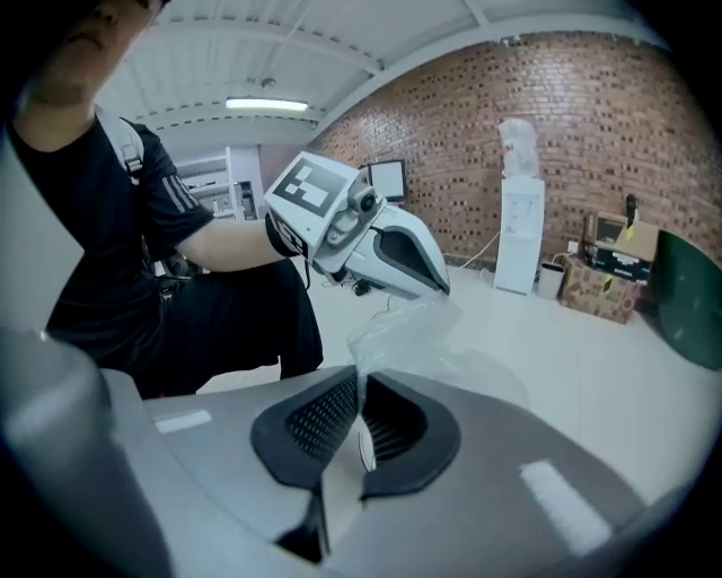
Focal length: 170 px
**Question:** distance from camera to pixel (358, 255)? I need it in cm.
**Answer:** 16.6 cm

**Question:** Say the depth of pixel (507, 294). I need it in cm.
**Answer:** 106.0 cm

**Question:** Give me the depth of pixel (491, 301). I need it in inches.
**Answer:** 39.6 in

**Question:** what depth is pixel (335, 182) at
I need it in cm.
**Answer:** 14.5 cm

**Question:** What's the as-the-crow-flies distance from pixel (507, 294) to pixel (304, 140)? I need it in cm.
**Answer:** 418.8 cm

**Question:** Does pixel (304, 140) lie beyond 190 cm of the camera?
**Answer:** Yes

